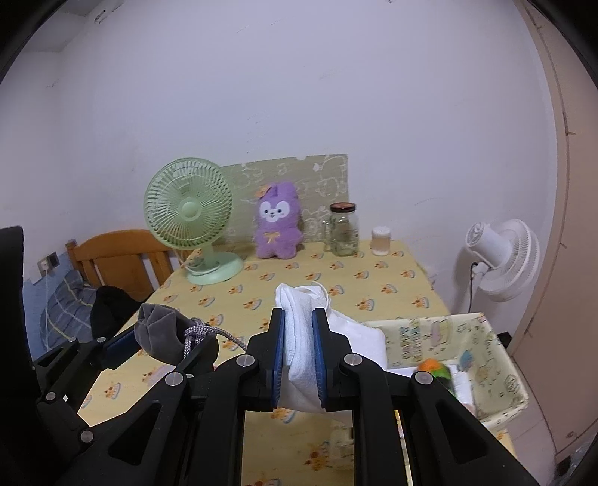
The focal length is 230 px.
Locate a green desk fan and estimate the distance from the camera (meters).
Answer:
(191, 224), 0.468 meters

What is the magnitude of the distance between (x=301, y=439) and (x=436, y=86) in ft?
3.044

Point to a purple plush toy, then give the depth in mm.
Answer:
(277,221), 636 mm

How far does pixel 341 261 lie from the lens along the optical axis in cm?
61.4

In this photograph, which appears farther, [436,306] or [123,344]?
[436,306]

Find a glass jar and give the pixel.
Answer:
[343, 230]

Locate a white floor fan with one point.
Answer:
(501, 258)

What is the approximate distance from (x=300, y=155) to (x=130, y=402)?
2.395ft

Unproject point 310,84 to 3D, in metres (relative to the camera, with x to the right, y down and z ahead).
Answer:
(0.039, -0.515, 0.544)

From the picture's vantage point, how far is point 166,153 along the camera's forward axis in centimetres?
65.8

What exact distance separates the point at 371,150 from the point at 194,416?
72.3 centimetres

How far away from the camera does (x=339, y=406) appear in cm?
6.4

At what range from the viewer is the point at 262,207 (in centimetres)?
65.7

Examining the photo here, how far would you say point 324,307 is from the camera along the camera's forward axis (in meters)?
0.124

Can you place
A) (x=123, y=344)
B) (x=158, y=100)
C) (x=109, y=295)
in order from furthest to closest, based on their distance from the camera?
(x=109, y=295) > (x=158, y=100) > (x=123, y=344)

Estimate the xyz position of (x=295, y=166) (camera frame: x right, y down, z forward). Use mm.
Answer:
(-4, -277, 663)

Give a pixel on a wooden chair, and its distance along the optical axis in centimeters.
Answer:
(120,262), 84.2 centimeters

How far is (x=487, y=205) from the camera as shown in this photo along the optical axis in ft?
2.055

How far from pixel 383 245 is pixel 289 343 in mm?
573

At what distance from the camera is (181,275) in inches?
24.90

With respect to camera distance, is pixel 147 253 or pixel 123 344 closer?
pixel 123 344

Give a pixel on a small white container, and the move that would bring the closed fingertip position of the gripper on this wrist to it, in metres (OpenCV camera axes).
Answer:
(381,241), offset (0.234, -0.081, 0.482)

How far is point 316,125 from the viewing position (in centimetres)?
60.2
